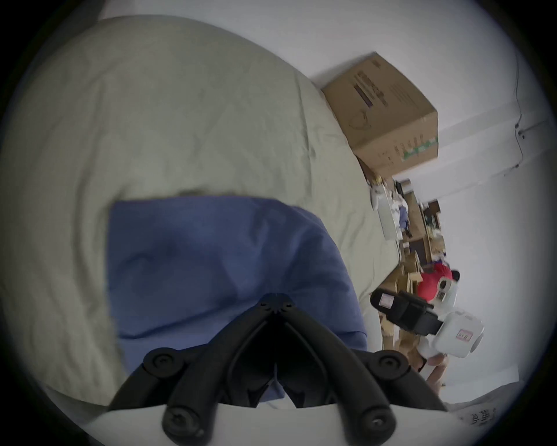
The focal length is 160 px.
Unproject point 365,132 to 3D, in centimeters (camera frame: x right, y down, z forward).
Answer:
(41.8, -44.1, 65.0)

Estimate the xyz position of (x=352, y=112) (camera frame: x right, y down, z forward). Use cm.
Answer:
(39.4, -59.2, 69.3)

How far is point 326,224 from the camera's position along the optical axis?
1.077 feet

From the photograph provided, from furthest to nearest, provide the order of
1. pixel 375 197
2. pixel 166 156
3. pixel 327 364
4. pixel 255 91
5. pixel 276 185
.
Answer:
pixel 375 197, pixel 255 91, pixel 276 185, pixel 166 156, pixel 327 364

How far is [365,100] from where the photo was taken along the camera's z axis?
632 millimetres

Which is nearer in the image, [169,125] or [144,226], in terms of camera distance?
[144,226]

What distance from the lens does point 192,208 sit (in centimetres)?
15.4

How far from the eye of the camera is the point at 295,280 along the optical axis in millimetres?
189

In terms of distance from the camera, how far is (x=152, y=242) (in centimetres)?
12.3

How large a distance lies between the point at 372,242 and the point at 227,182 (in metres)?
0.52

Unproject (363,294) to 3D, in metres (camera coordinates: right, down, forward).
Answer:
(0.227, 0.189, 0.376)

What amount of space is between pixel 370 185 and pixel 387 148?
231 mm

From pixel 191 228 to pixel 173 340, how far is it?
11.3 centimetres

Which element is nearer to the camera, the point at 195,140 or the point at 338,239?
the point at 195,140

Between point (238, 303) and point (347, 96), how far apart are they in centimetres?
107.8

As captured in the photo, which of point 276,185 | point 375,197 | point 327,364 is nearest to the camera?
point 327,364

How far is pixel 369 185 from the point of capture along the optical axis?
71.7cm

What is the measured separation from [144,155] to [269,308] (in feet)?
0.65

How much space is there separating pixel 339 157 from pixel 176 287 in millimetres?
579

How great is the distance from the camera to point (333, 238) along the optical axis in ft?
1.09

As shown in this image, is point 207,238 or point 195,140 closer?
point 207,238

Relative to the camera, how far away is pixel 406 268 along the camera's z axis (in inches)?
51.68

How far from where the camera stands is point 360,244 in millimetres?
427
